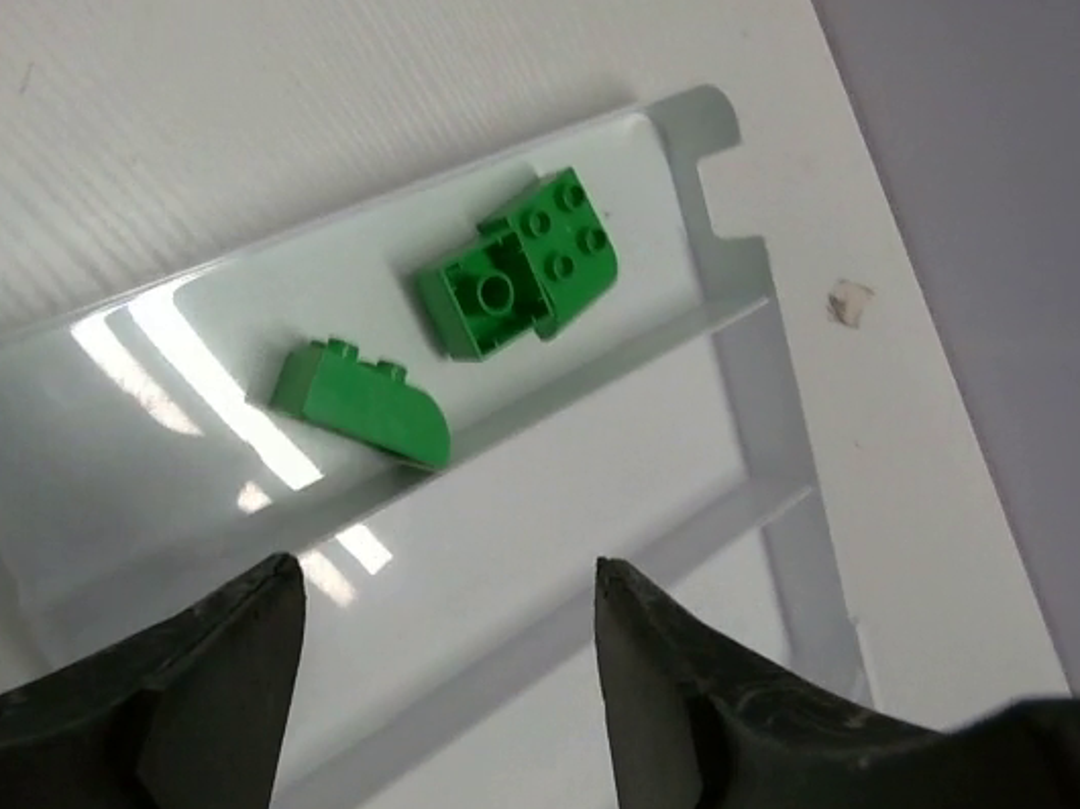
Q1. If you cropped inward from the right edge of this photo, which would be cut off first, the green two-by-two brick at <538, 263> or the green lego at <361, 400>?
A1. the green two-by-two brick

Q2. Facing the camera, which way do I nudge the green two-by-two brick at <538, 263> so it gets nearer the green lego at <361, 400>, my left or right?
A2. right

